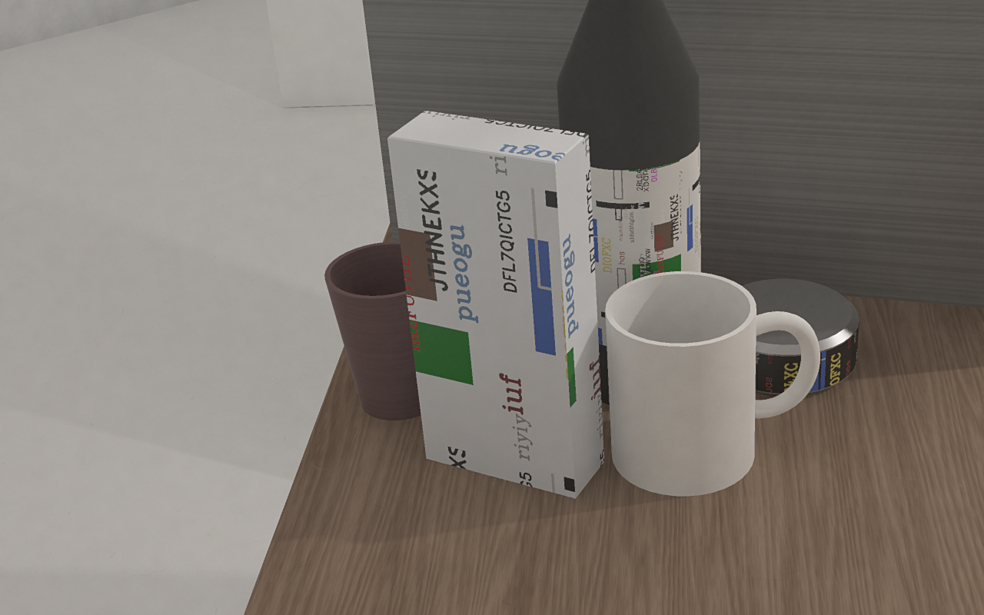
range to the mug at (692,387) (cm):
74.3
the box at (501,297) camera depth (cm):
74.0
distance the box at (501,297) to the cup at (376,328) (cm):
10.7
viewer distance to the spot at pixel (282,68) (cm):
325.3
